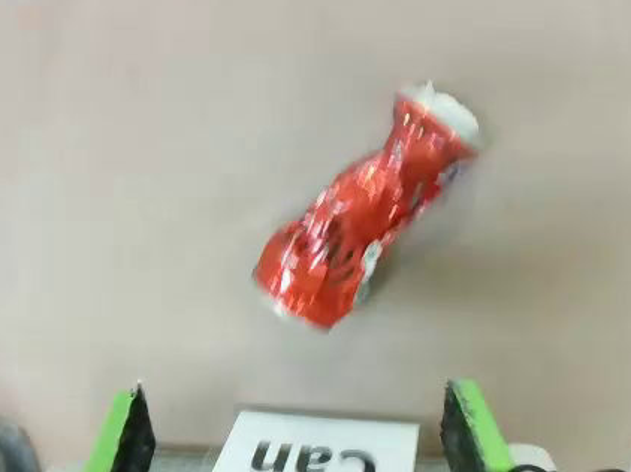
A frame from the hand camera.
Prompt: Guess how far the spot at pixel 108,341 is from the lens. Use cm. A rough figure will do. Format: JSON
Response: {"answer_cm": 34}

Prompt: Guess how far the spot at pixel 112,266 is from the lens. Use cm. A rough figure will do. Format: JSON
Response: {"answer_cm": 33}

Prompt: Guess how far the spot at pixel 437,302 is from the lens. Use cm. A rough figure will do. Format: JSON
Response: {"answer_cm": 29}

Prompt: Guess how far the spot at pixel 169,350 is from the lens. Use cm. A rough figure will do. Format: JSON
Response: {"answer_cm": 33}

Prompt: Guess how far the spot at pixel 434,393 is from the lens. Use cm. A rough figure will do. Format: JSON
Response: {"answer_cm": 30}

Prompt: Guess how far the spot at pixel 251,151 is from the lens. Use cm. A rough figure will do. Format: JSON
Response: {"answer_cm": 30}

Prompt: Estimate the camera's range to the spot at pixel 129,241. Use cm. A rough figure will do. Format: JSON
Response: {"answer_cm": 33}

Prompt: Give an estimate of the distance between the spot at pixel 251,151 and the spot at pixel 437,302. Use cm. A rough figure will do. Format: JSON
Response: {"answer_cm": 13}

